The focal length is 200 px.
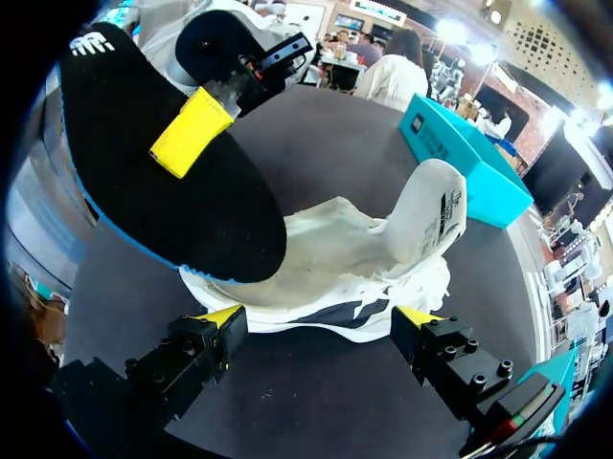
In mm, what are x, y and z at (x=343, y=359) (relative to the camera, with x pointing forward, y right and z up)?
(185, 25, -132)

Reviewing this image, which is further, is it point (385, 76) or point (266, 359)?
point (385, 76)

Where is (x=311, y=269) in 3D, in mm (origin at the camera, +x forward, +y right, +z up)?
(181, -7, -31)

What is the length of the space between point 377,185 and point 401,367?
0.298 m

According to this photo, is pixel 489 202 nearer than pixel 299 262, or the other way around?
pixel 299 262

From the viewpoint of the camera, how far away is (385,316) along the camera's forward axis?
174mm

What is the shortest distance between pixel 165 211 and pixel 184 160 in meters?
0.024

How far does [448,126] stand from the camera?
324 mm

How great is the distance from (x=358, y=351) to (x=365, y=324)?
0.047 metres

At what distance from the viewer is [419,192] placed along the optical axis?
0.126 meters

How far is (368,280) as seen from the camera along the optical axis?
0.407ft

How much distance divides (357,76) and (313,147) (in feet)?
7.662

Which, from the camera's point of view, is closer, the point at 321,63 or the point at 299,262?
the point at 299,262

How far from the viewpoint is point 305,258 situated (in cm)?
18.1

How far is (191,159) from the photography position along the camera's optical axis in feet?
0.234

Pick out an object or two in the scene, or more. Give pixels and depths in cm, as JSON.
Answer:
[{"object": "insole", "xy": [164, 183], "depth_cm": 6.5}, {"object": "shoe", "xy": [374, 252], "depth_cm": 17.4}]

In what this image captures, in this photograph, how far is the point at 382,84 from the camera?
0.823 m

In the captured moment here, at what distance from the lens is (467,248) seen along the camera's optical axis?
0.321m
